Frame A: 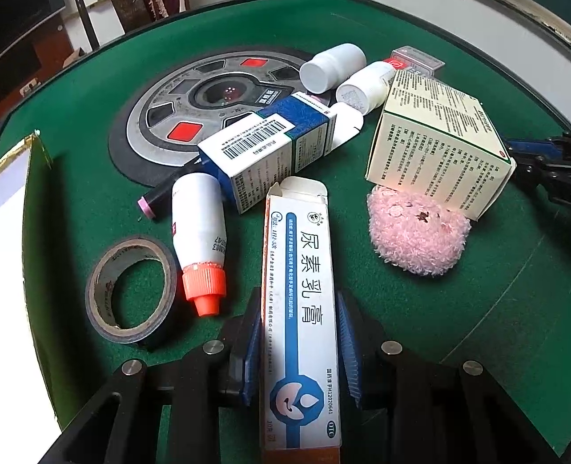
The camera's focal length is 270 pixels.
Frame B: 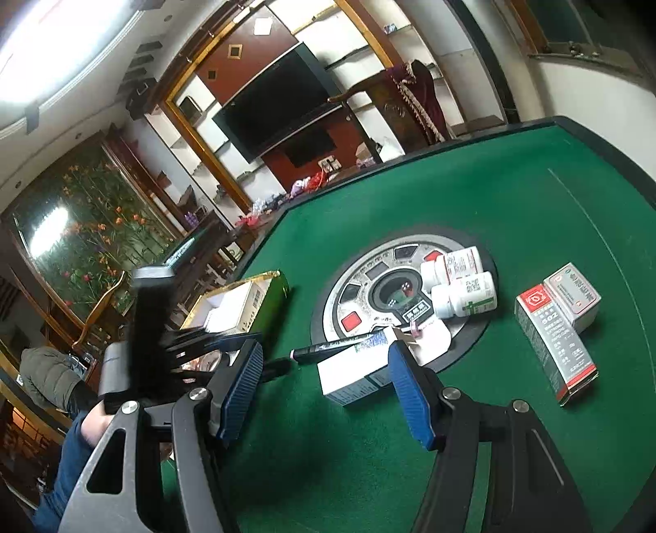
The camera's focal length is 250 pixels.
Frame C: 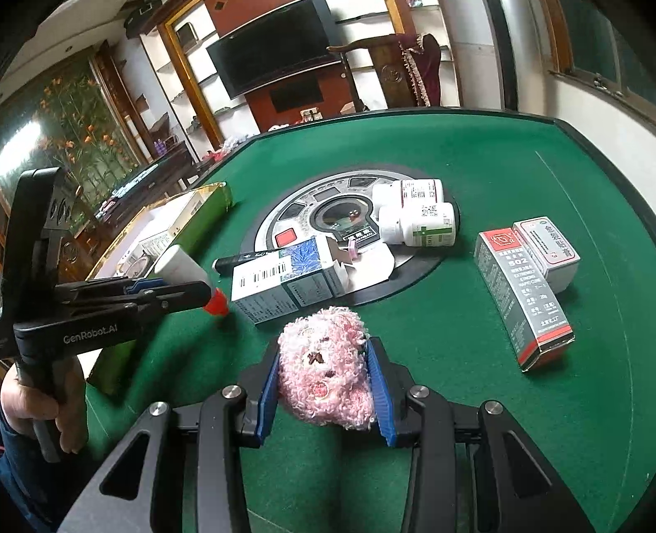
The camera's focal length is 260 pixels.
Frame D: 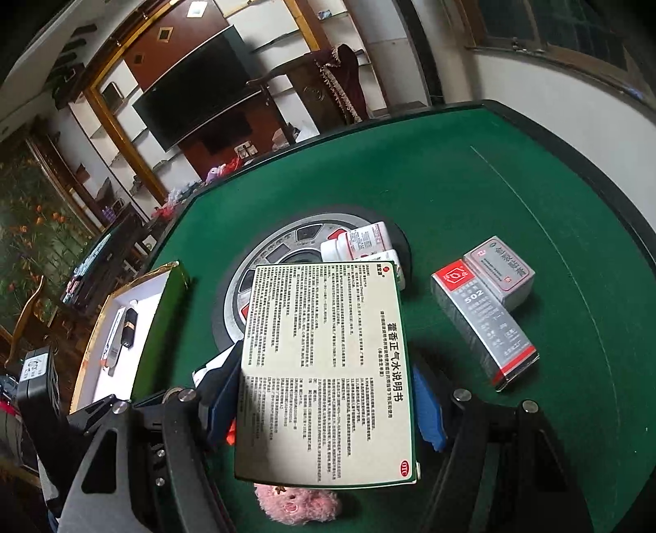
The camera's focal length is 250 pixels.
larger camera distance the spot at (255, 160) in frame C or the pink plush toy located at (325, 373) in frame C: the spot at (255, 160) in frame C
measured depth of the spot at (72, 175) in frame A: 179 millimetres
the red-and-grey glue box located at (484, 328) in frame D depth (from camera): 124 millimetres
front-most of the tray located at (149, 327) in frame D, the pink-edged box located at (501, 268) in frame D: the pink-edged box
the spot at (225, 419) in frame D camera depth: 76 millimetres
